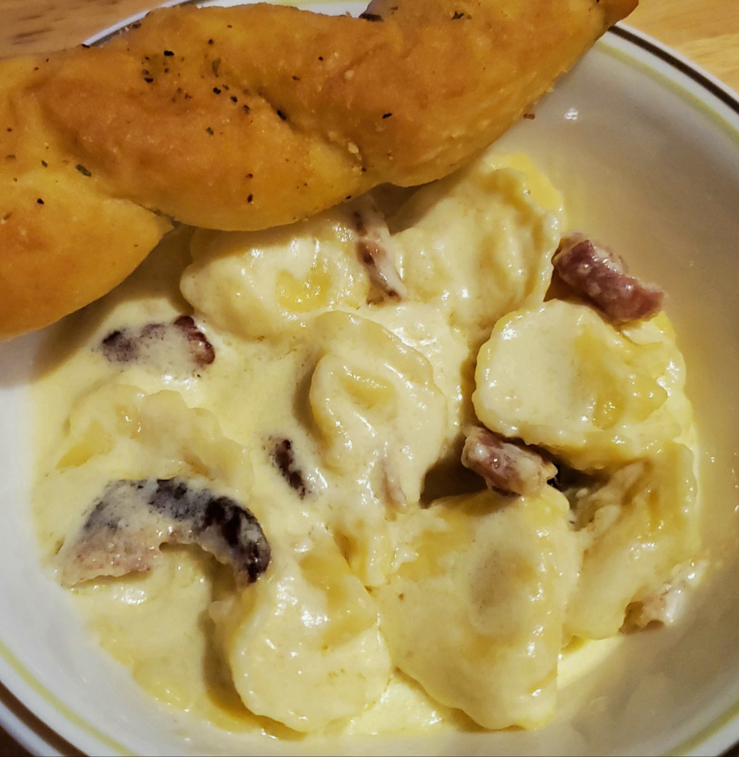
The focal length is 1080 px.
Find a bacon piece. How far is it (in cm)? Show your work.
Position in the image: (159, 524)
Edge pixels: (62, 546), (261, 527)
Size in pixels = √((261 - 62)² + (546 - 527)²) = 200 px
Real size ≈ 3.9 cm
Depth = focal length × real size / size in pixels = 1080 × 3.9 / 200 = 21.1 cm
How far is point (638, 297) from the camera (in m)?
0.237
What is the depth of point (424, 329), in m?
0.237
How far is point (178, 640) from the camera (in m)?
0.212
